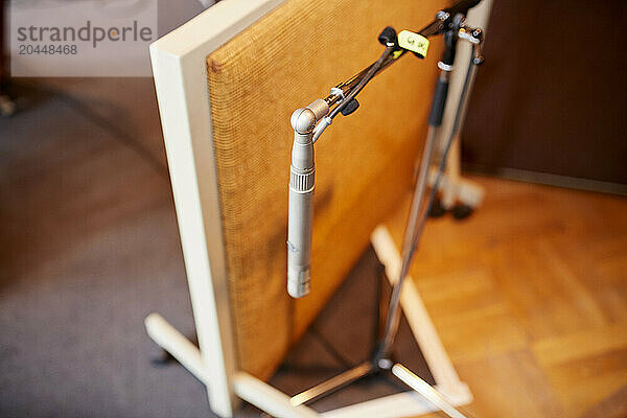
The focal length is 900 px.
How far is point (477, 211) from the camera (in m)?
2.879
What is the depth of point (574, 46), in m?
2.597
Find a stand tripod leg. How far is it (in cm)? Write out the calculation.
Location: (332, 385)
Edges: (292, 403), (372, 366)
Apparent size = √((372 - 292)² + (403 - 366)²) = 88 px
Real size ≈ 23.0 cm
Distance from the camera = focal length · real size / apparent size = 900 · 23.0 / 88 = 235.2 cm
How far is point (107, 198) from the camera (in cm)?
283.9
